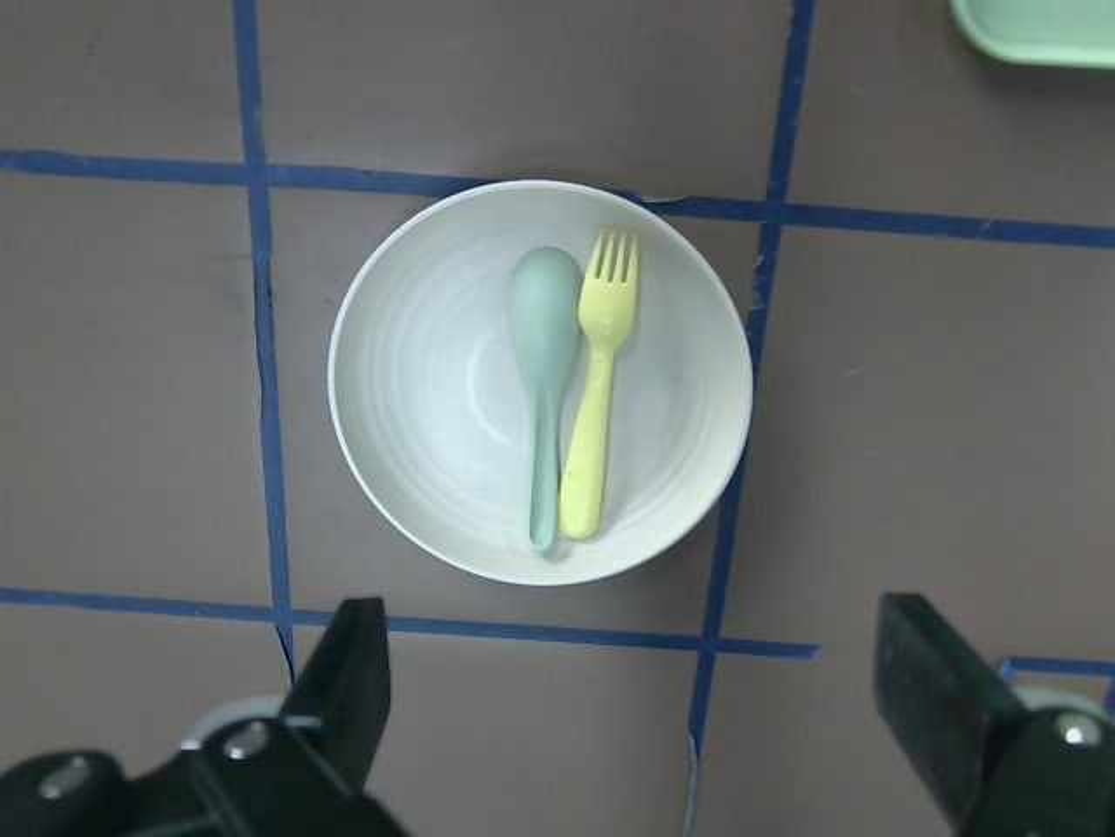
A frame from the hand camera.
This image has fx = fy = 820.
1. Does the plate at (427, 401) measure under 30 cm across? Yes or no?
yes
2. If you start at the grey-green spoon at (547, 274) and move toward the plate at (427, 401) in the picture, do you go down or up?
down
